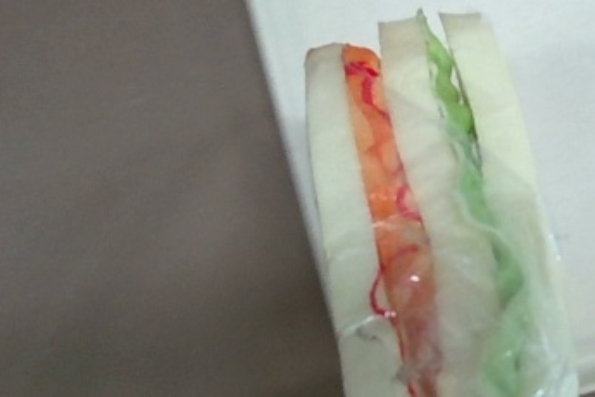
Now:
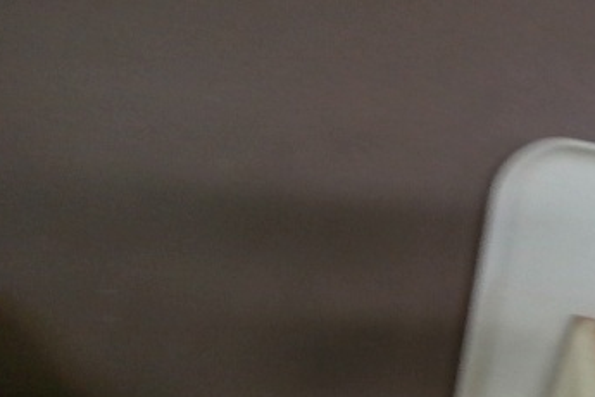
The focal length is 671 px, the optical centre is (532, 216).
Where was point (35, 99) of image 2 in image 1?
out of view
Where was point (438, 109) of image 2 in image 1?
out of view
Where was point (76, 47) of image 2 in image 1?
out of view
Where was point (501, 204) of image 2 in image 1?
out of view
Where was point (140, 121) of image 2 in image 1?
out of view
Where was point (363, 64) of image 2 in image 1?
out of view
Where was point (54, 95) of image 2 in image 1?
out of view
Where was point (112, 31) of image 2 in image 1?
out of view
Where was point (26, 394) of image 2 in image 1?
out of view
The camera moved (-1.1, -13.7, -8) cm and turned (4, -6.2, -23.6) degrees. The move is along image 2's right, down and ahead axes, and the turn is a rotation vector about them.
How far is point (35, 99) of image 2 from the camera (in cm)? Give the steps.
In image 1: out of view, so can't triangulate
Depth by eye ~ 32.4 cm
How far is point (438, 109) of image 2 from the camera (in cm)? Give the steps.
In image 1: out of view, so can't triangulate
Depth by eye ~ 32.9 cm
